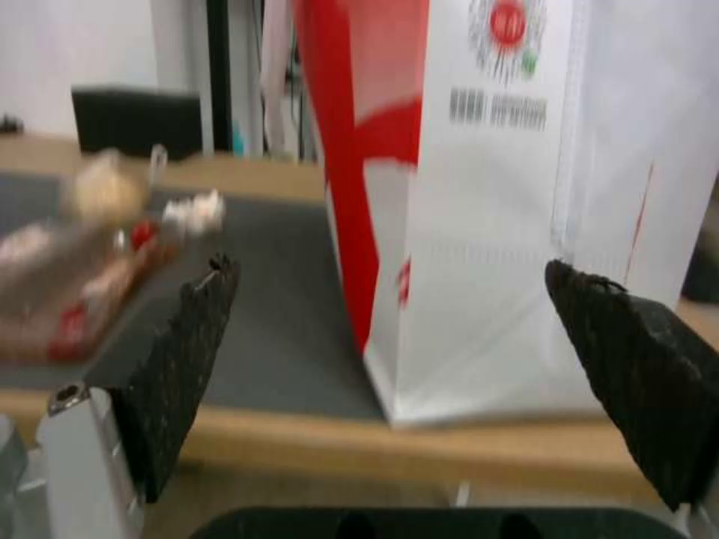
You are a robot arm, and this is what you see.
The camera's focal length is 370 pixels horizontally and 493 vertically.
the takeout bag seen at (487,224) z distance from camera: 23.7 cm.
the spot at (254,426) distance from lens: 25.7 cm.
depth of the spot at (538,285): 25.2 cm.
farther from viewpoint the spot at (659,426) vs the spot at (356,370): The spot at (356,370).
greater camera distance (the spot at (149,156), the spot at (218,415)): The spot at (149,156).
